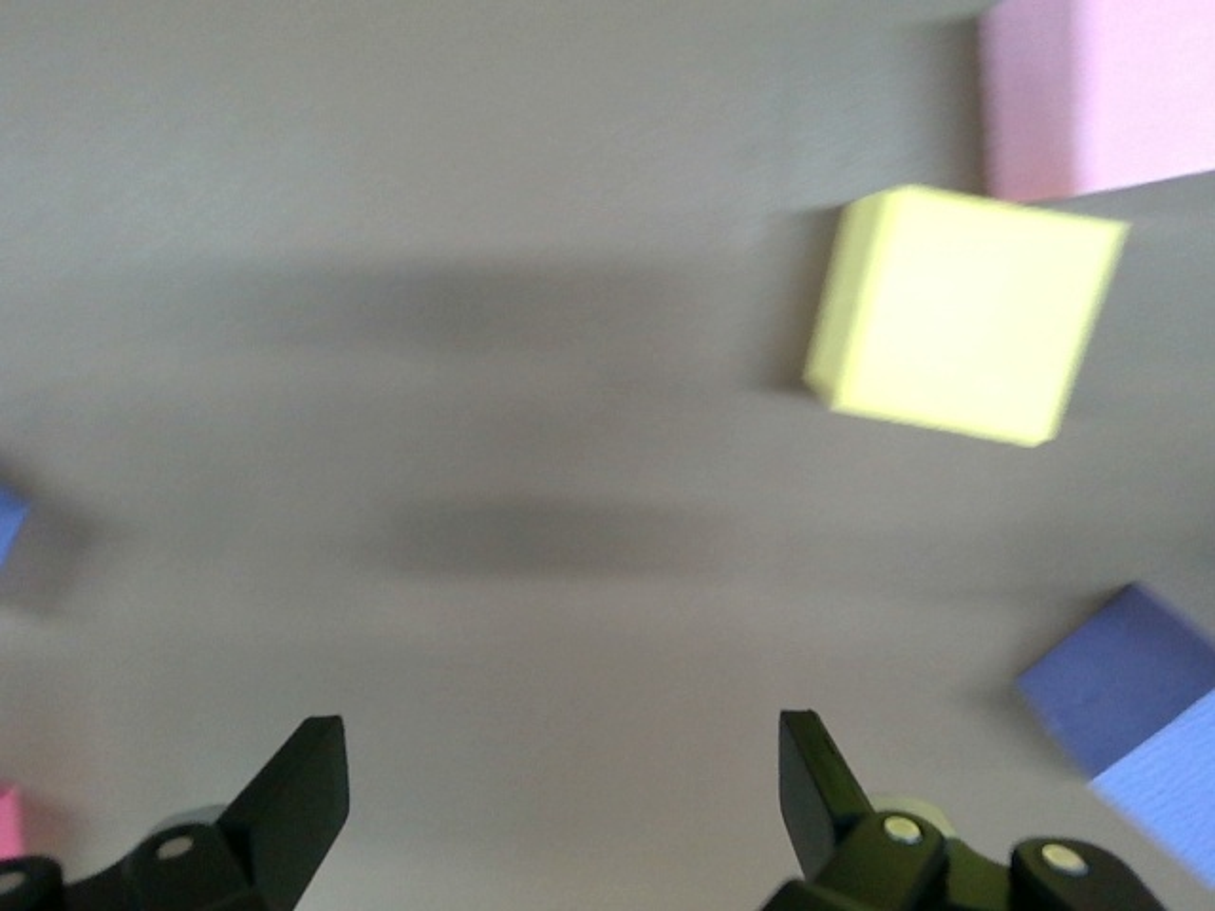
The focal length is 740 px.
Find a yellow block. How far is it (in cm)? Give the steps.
Position in the image: (957, 312)
Opposite edges: (935, 430), (978, 197)
Size in pixels = sqrt((978 - 935)**2 + (430 - 197)**2) = 237 px
True size ~ 6.5 cm
Distance from the camera = focal length * true size / size in pixels = 740 * 6.5 / 237 = 20.3 cm
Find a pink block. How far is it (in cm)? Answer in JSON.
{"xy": [1102, 97], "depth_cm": 18.7}
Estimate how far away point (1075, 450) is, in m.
0.264
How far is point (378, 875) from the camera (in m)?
0.353
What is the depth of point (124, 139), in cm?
26.8
